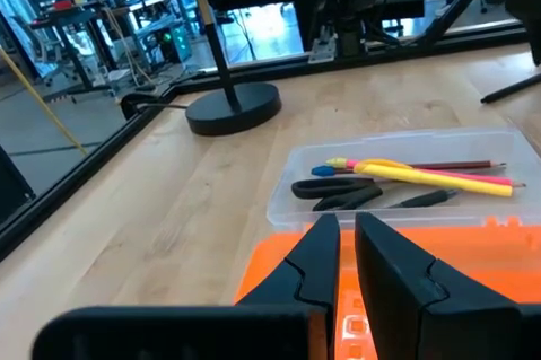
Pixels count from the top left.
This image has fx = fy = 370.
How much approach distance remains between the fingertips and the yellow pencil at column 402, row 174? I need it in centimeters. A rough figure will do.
21 cm along the approach axis.
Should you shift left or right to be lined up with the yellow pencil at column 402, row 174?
My answer: right.
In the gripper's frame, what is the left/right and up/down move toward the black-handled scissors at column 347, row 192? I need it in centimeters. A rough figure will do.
You'd move 2 cm to the right and 9 cm down.
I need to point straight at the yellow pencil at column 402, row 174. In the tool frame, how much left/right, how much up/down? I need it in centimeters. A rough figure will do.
In the gripper's own frame, pointing the fingers straight at the yellow pencil at column 402, row 174 calls for a shift of 7 cm to the right and 7 cm down.
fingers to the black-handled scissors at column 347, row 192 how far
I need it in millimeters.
About 225 mm from the black-handled scissors at column 347, row 192.
